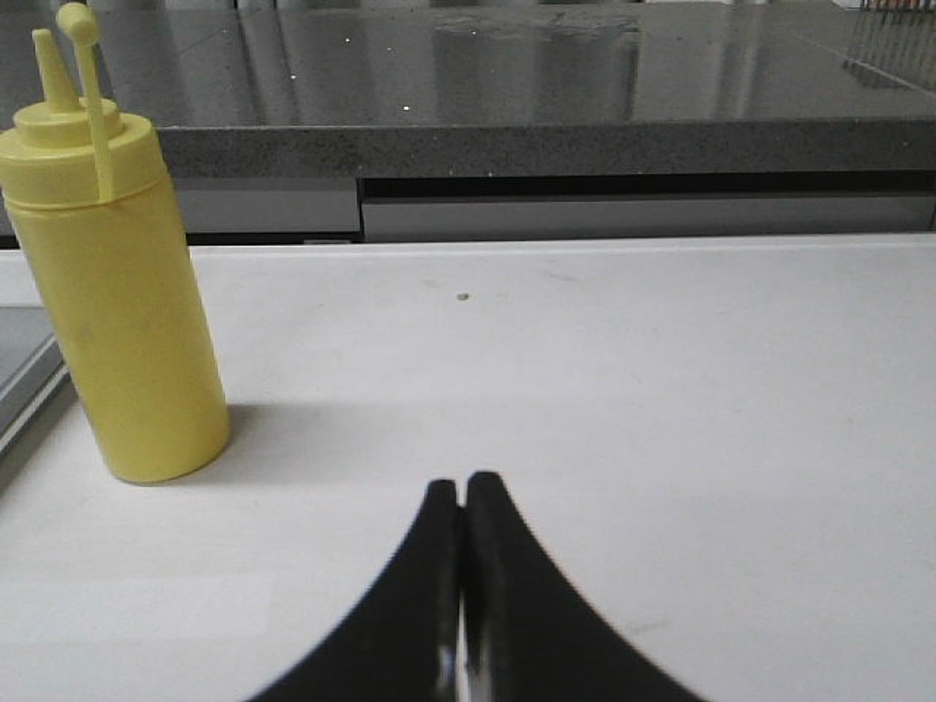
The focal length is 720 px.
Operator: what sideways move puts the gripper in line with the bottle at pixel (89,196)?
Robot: 5.6 inches to the left
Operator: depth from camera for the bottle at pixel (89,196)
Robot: About 10.7 inches
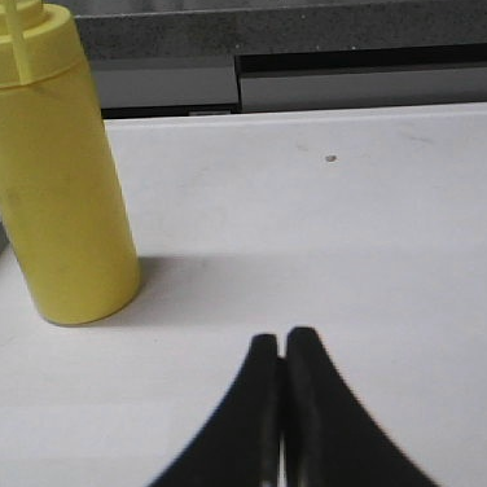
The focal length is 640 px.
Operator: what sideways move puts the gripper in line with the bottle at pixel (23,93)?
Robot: 4.7 inches to the left
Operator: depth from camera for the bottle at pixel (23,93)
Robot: About 11.1 inches
